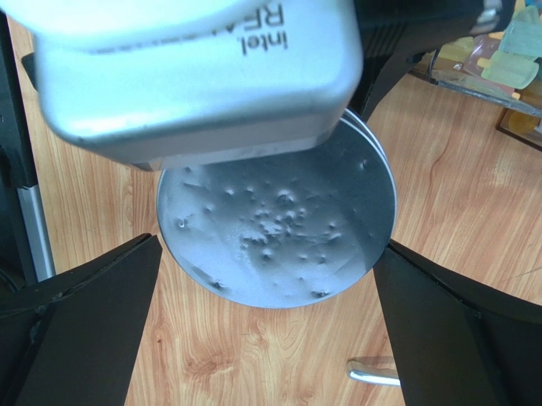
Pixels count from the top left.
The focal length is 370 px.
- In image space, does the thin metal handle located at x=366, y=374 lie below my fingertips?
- Yes.
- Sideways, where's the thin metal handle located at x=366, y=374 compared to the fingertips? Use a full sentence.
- The TCP must translate sideways to align with the thin metal handle located at x=366, y=374, by 88 millimeters to the right.
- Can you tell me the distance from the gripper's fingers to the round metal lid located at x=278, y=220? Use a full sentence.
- The distance separating the round metal lid located at x=278, y=220 from the fingertips is 27 millimeters.
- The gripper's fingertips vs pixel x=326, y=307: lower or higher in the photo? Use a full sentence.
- In the photo, the gripper's fingertips appear higher than pixel x=326, y=307.
